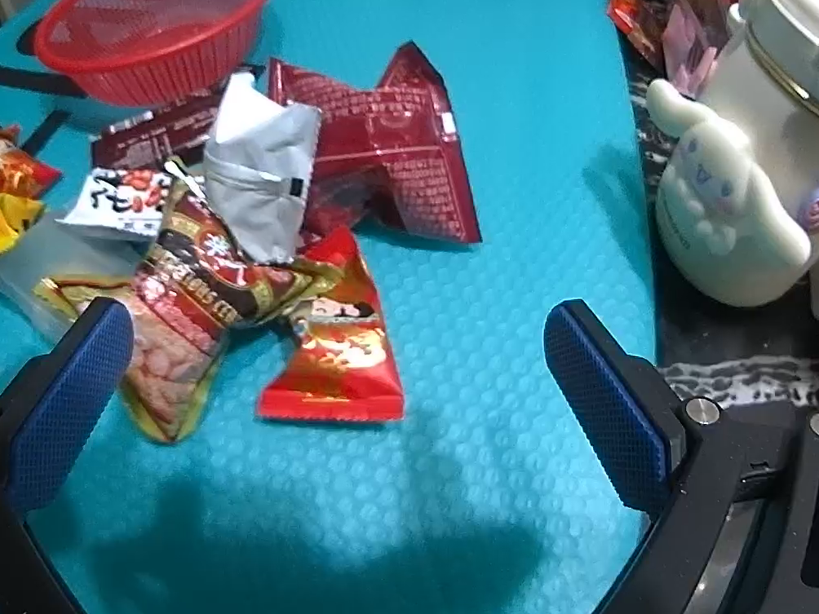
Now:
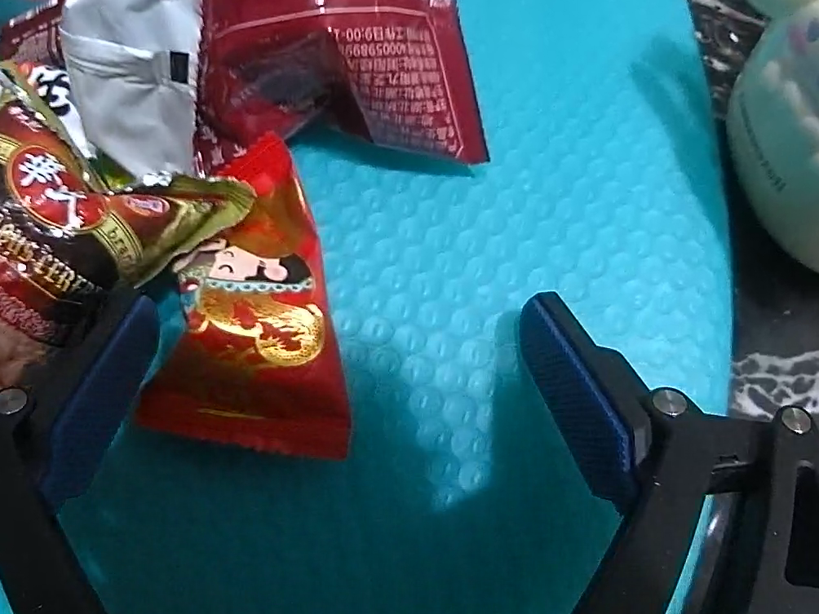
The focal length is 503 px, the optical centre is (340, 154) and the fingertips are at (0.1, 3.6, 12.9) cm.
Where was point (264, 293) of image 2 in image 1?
[348, 323]
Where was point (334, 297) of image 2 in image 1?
[387, 329]
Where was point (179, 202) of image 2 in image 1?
[296, 274]
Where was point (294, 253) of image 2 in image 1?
[363, 300]
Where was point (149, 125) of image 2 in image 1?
[267, 222]
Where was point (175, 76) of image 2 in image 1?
[293, 192]
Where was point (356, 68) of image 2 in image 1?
[399, 186]
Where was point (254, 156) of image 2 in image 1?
[331, 241]
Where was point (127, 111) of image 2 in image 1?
[253, 212]
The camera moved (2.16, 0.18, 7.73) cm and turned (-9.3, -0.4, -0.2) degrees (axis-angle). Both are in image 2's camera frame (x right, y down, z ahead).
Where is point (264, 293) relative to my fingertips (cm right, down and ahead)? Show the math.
In image 1: (348, 323)
Lens distortion: small
With the camera's turn undone = (348, 323) rotated by (9.3, 0.4, 0.2) degrees = (351, 236)
Disparity in x = 351 − 264 = 87 px
Pixels from centre = 351 − 340 = 11 px
Depth = (focal length × move right − pixels from centre × move ahead) / disparity = (503 × 2.16 − 11 × 7.73) / 87 = (1086.48 − 85.03) / 87 = 1001.45 / 87 = 11.5 cm
Right of the camera = (x − centre x) × depth / focal length = (264 − 340) × 11.5 / 503 = -1.7 cm
Down from the camera = (y − centre y) × depth / focal length = (293 − 154) × 11.5 / 503 = 3.2 cm
Offset = (right, down, depth) − fingertips = (-1.7, 3.2, 11.5) − (0.1, 3.6, 12.9) = (-1.8, -0.4, -1.4) cm
Between the fingers? yes
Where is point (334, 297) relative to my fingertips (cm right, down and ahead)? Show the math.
In image 1: (387, 329)
Lens distortion: too large to triangulate
Depth ≈ 13.2 cm
Right of the camera ≈ -0.2 cm
Down from the camera ≈ 3.9 cm
Offset = (right, down, depth) − fingertips = (-0.2, 3.9, 13.2) − (0.1, 3.6, 12.9) = (-0.3, 0.3, 0.3) cm
Between the fingers? yes
